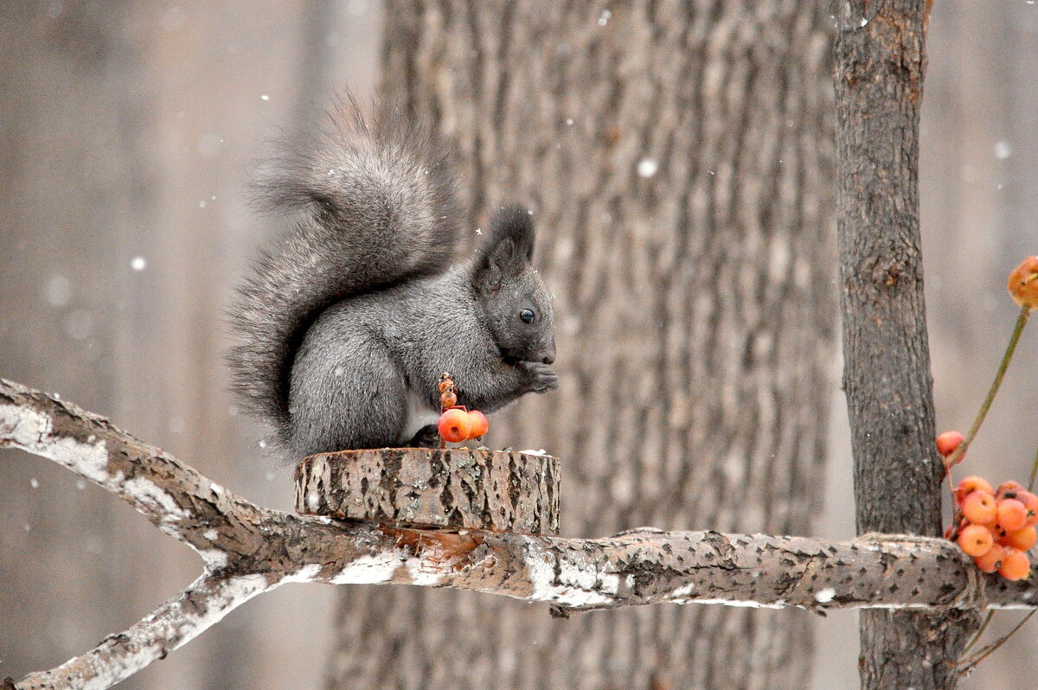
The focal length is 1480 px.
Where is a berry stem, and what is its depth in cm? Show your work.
Pixel: (993, 387)
Edge pixels: (951, 466), (1028, 308)
Apparent span = √((1028 − 951)² + (466 − 308)²) = 176 px
True span ≈ 10.8 cm
Distance from the camera = focal length × true span / apparent span = 1480 × 10.8 / 176 = 90.8 cm
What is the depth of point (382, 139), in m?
0.900
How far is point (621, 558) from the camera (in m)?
0.862
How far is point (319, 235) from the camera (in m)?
0.896
